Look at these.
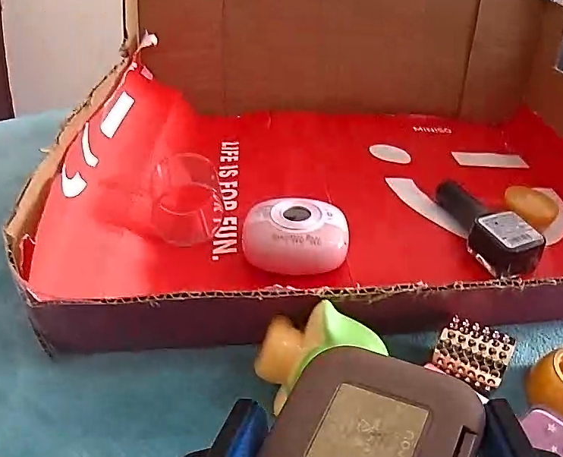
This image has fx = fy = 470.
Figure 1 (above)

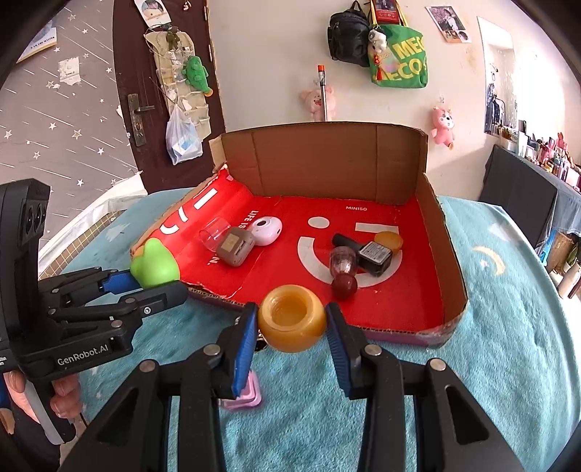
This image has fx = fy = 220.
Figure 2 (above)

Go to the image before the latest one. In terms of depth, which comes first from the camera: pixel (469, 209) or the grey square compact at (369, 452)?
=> grey square compact at (369, 452)
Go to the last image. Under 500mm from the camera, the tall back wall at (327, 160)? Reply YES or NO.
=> YES
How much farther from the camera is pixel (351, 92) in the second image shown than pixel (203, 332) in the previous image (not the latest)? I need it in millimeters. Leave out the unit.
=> 826
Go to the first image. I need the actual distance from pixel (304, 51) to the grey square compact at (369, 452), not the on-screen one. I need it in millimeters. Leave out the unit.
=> 342
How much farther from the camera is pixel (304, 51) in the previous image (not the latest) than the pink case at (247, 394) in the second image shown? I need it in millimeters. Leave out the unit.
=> 230
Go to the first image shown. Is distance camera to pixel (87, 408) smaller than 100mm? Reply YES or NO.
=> NO
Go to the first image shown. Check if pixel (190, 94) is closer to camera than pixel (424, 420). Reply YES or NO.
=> NO
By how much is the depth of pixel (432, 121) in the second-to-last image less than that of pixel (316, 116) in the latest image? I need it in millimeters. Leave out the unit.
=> 689
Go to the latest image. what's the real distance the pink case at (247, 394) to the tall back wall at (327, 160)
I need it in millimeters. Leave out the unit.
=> 340
